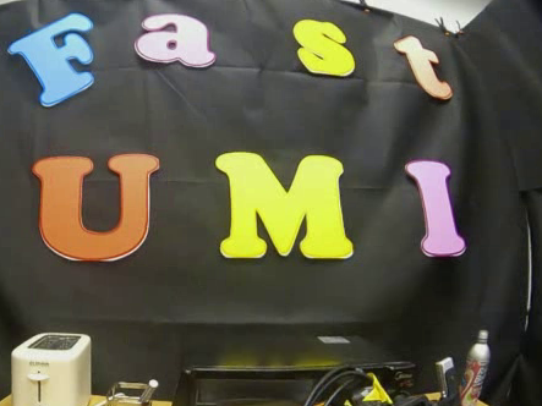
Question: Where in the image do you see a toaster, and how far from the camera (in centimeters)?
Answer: (49,380), 45.8 centimetres

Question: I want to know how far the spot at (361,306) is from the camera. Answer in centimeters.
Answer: 95.7

